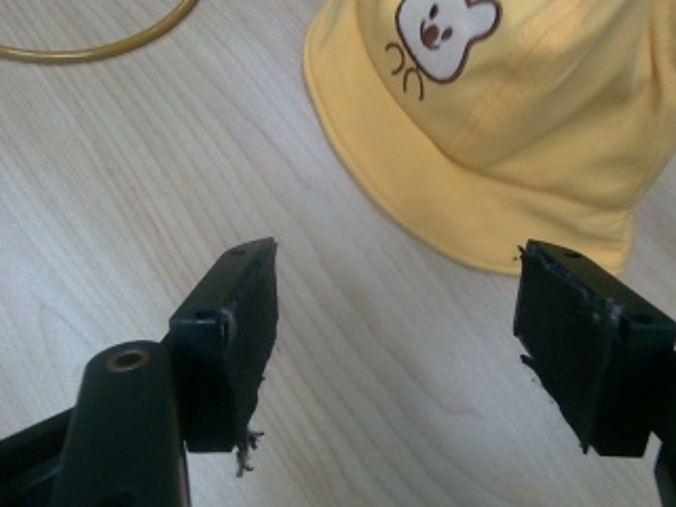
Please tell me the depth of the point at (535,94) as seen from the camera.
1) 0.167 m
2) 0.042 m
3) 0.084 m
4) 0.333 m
1
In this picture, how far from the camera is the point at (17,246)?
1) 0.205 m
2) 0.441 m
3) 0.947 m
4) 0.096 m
1
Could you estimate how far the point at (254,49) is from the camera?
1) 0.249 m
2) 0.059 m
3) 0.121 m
1
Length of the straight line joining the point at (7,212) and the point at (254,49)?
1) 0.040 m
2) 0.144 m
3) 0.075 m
2
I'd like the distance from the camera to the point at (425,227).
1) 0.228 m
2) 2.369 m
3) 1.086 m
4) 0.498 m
1
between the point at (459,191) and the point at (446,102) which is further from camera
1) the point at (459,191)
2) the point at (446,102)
1
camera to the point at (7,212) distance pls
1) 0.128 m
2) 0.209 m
2
